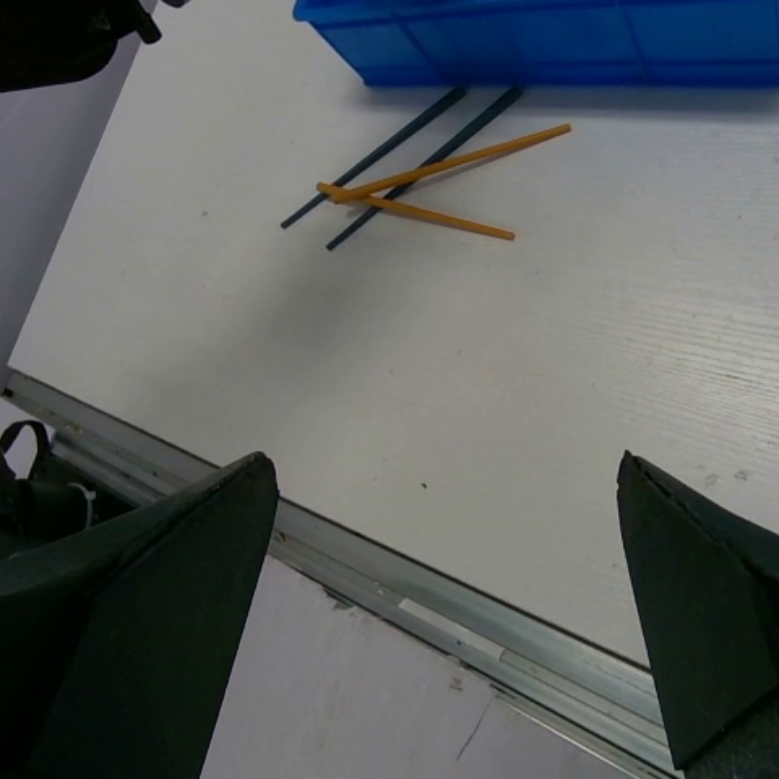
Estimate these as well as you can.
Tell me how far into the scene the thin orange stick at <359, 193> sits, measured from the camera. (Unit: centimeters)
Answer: Roughly 49.1cm.
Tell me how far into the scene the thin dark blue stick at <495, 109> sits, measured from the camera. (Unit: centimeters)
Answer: Roughly 45.5cm.
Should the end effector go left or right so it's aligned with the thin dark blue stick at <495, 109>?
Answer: Going by the photo, right.
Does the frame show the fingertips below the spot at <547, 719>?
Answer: No.
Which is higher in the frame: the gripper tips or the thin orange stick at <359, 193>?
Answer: In the frame, the thin orange stick at <359, 193> appears higher than the gripper tips.
